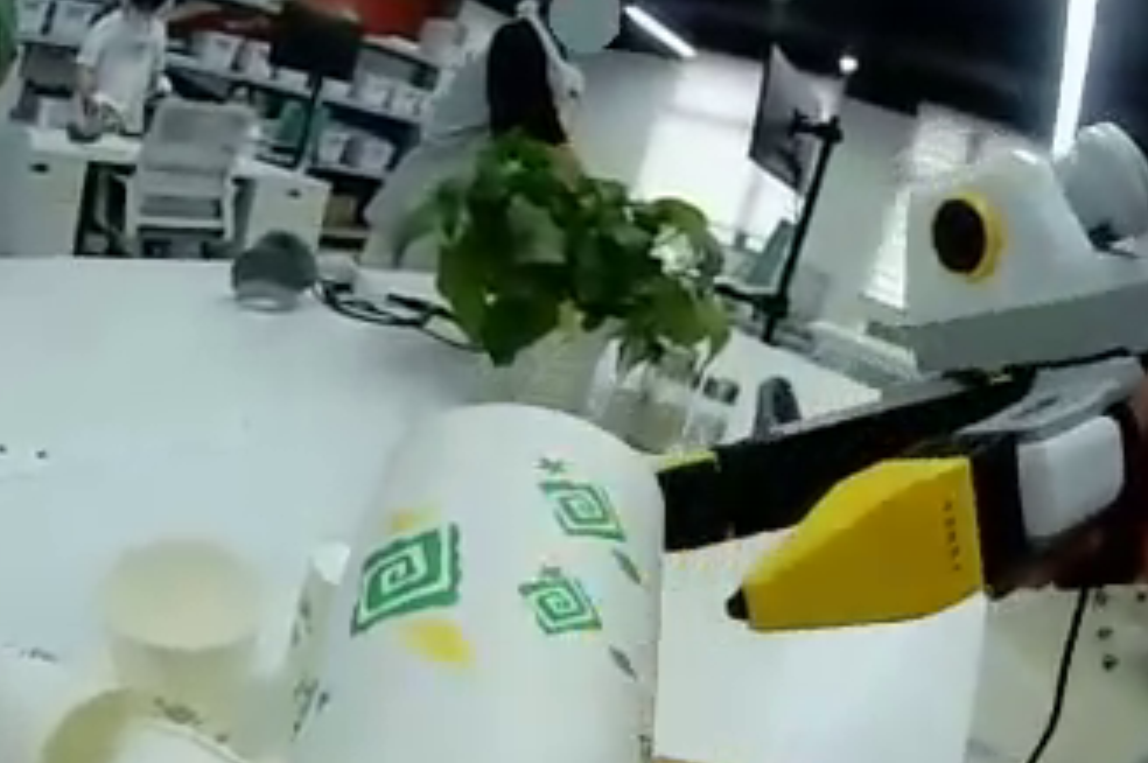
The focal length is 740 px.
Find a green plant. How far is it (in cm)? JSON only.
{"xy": [551, 250], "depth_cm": 76.0}
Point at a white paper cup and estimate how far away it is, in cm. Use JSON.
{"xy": [176, 600], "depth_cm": 24.6}
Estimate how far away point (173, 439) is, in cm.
51.6
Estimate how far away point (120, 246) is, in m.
2.365
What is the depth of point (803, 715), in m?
0.451
